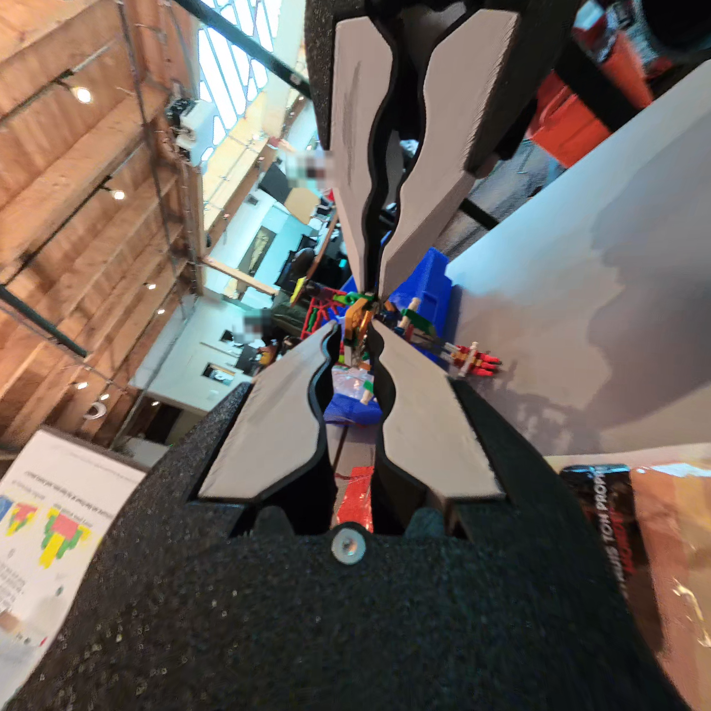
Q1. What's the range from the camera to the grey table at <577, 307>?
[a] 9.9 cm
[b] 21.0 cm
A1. b

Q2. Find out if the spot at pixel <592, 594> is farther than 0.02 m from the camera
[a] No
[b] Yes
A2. b

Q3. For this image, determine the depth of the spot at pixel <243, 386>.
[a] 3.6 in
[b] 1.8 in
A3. a

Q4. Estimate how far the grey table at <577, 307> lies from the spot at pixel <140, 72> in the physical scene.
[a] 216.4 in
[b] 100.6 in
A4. a

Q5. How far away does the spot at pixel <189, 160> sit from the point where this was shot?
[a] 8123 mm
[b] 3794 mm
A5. b

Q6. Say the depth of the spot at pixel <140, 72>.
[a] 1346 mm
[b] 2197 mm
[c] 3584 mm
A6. c

